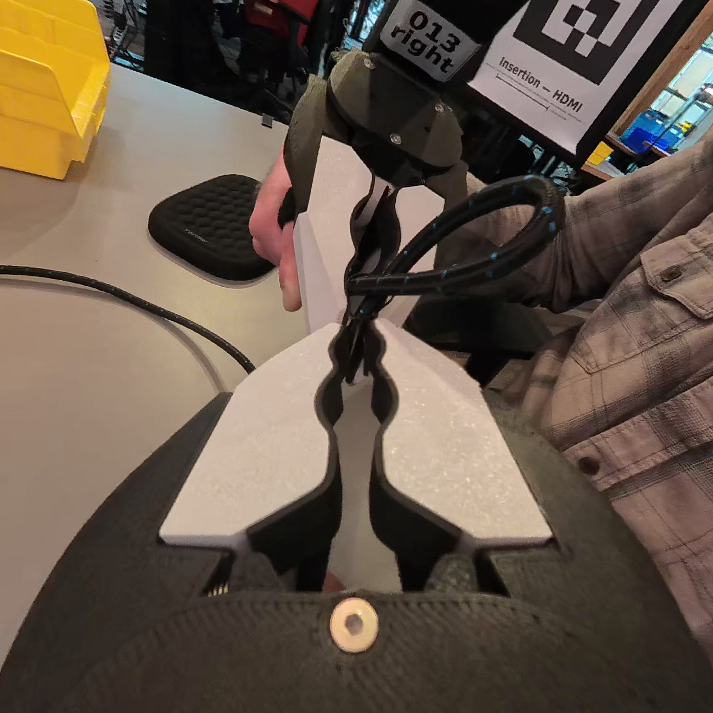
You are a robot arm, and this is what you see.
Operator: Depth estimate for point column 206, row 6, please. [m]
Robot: 2.080 meters
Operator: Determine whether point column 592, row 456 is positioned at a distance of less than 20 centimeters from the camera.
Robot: no
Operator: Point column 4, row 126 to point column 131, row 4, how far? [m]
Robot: 3.287 meters
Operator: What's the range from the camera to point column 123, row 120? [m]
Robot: 0.492 meters
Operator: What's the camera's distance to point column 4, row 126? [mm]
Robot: 328 millimeters
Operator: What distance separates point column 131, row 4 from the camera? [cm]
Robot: 255.0 centimeters
